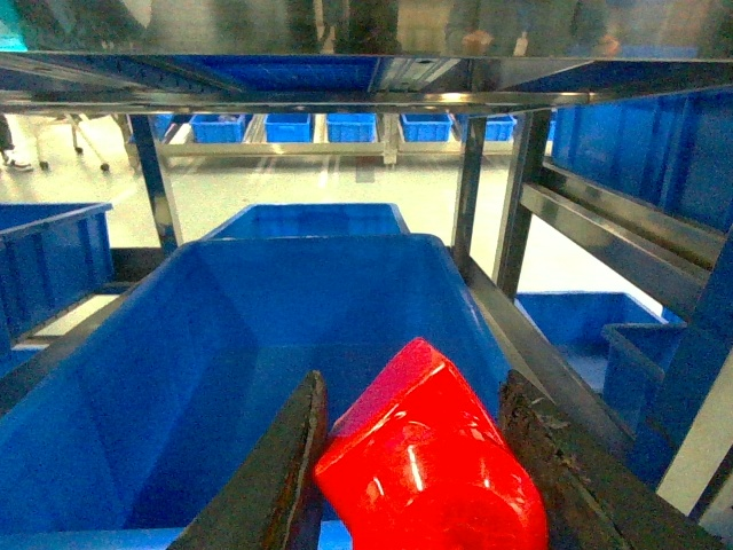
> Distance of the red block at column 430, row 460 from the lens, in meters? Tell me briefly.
The red block at column 430, row 460 sits about 0.072 m away.
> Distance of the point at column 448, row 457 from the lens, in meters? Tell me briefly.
The point at column 448, row 457 sits about 0.072 m away.
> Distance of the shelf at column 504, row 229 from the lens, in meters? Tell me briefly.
The shelf at column 504, row 229 sits about 1.004 m away.
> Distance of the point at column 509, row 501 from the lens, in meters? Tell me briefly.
The point at column 509, row 501 sits about 0.069 m away.
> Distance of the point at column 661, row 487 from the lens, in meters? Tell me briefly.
The point at column 661, row 487 sits about 0.339 m away.
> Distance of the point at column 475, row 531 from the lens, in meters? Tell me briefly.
The point at column 475, row 531 sits about 0.067 m away.
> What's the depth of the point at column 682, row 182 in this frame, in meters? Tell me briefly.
It's roughly 0.579 m from the lens.
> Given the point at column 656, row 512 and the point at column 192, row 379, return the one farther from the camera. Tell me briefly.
The point at column 192, row 379 sits farther back.
